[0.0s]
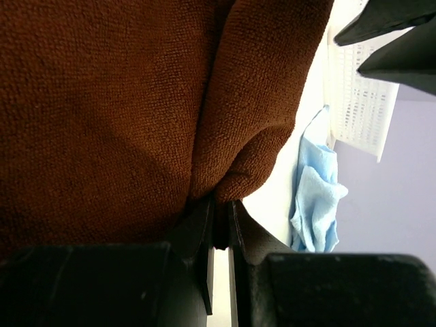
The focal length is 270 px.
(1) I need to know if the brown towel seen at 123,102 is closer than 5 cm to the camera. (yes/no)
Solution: No.
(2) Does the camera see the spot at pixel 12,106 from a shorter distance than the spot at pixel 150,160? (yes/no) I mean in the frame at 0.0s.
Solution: Yes.
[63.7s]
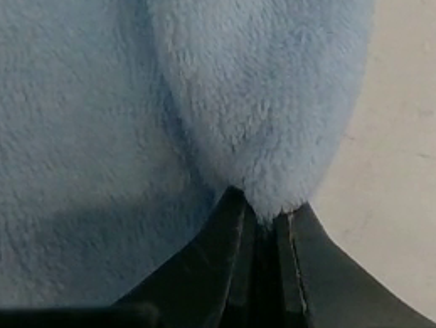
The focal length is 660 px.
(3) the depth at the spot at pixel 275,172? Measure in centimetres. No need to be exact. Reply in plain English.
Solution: 14 cm or so.
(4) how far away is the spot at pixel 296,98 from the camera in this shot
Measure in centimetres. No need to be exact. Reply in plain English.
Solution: The depth is 14 cm.
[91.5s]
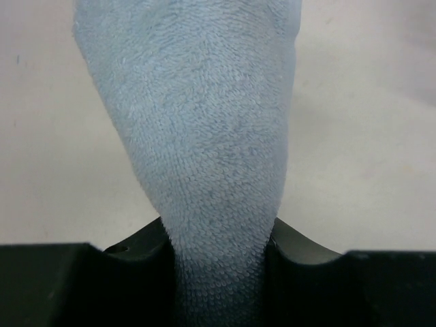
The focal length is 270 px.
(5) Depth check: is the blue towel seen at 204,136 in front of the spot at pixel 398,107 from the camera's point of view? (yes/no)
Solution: Yes.
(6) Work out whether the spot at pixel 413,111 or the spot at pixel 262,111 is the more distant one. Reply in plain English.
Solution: I think the spot at pixel 413,111.
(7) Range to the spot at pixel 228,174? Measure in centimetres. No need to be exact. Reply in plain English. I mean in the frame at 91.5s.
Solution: Depth: 8 cm.
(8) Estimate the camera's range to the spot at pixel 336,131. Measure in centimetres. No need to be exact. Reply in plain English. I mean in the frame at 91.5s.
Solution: Its depth is about 24 cm.
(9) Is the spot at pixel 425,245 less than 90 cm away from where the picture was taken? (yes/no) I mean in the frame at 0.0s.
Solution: Yes.
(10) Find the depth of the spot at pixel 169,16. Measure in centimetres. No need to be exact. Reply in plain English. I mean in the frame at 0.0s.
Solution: Looks like 10 cm.
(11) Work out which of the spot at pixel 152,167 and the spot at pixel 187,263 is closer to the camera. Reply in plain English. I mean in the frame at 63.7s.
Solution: The spot at pixel 187,263 is the nearer one.
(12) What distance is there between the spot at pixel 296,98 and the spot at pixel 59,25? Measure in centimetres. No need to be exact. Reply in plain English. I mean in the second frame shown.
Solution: My estimate is 5 cm.
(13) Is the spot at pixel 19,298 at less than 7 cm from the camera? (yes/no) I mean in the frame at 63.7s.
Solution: No.
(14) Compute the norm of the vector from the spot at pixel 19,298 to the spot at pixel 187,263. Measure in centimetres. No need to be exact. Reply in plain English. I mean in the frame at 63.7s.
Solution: 6 cm or so.
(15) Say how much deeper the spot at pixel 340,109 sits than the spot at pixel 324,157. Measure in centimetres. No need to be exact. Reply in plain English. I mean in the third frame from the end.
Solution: by 16 cm
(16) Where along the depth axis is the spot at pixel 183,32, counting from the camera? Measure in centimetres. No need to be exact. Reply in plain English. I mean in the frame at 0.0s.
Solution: 11 cm.
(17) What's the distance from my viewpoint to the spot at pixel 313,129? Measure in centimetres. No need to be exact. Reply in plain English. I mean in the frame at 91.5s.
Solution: 24 cm from the camera.
